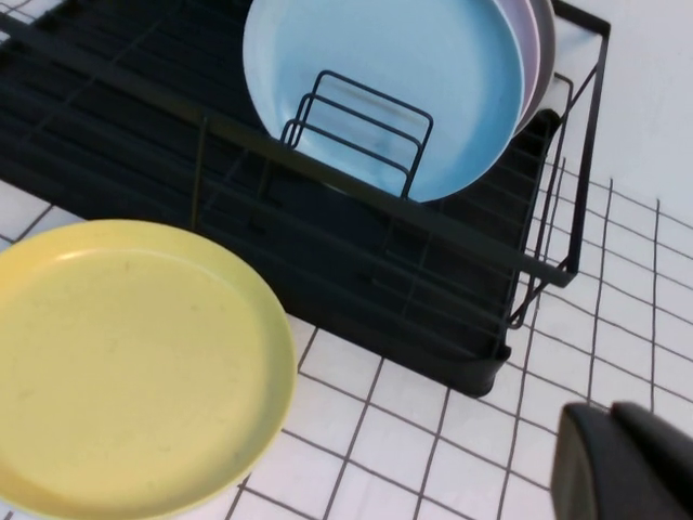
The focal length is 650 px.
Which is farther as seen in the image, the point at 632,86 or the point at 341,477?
the point at 632,86

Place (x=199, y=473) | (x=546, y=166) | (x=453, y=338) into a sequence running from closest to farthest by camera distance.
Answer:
(x=199, y=473) < (x=453, y=338) < (x=546, y=166)

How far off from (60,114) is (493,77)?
319mm

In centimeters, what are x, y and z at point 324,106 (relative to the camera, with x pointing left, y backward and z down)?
(1.0, -46.8, -11.5)

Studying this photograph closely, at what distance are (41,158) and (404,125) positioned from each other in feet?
0.845

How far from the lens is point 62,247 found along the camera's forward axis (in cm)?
41.6

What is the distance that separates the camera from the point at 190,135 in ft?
1.715

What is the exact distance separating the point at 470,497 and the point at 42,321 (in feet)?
0.925

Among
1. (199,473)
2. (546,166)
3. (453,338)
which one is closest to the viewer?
(199,473)

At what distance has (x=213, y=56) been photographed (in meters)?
0.572

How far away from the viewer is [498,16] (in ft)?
1.306

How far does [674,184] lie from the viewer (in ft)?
2.067

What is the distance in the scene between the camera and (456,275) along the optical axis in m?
0.493

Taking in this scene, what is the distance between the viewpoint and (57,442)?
0.350m

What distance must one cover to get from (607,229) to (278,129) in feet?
1.078

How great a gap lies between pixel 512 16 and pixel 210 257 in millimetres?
245

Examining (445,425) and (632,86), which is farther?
(632,86)

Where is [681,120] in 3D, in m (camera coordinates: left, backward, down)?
(-0.304, -0.583, -0.130)

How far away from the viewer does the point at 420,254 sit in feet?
1.629

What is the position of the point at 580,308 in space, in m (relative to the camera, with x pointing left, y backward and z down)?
(-0.199, -0.540, 0.034)

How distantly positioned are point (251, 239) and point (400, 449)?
174 millimetres

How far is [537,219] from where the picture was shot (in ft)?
1.887
